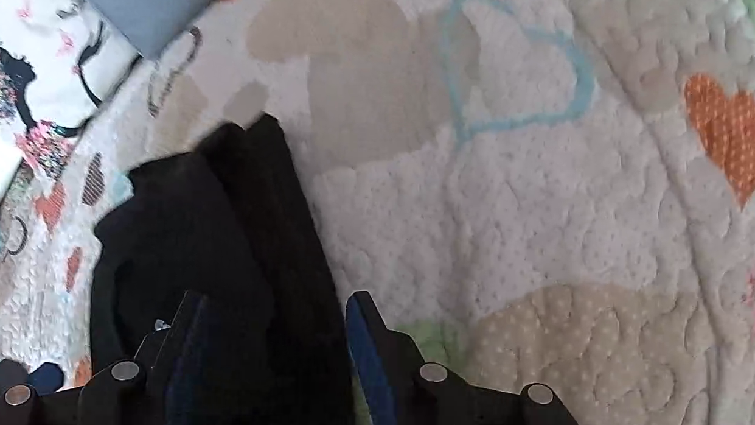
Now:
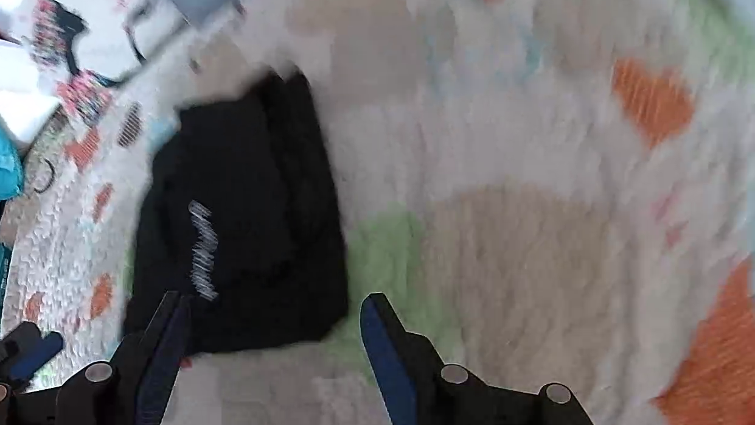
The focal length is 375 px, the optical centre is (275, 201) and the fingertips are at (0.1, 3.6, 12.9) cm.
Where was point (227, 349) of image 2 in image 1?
out of view
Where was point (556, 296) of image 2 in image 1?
[634, 421]
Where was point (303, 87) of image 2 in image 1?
[278, 137]
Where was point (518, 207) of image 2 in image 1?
[591, 305]
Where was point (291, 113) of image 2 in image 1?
[265, 170]
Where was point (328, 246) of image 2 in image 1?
[333, 370]
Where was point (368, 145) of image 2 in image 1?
[374, 219]
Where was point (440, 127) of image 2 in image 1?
[475, 187]
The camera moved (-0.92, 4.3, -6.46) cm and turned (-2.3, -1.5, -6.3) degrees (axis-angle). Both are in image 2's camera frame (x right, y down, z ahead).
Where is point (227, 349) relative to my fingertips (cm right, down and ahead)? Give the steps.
Same point in image 1: out of view, so can't triangulate
Estimated depth ≈ 23.4 cm
Right of the camera ≈ -3.2 cm
Down from the camera ≈ 9.9 cm
From the fingertips = (right, down, depth) − fingertips = (-3.2, 9.9, 23.4) − (0.1, 3.6, 12.9) = (-3.3, 6.3, 10.5) cm
If I closed now, would that point be between the fingertips? no
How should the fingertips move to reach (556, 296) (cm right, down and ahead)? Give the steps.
Same point in image 1: (634, 421)
Lens distortion: too large to triangulate
Estimated depth ≈ 13.1 cm
Right of the camera ≈ 12.8 cm
Down from the camera ≈ 4.3 cm
From the fingertips = (right, down, depth) − fingertips = (12.8, 4.3, 13.1) − (0.1, 3.6, 12.9) = (12.7, 0.7, 0.2) cm
If I closed now, would that point be between the fingertips? no
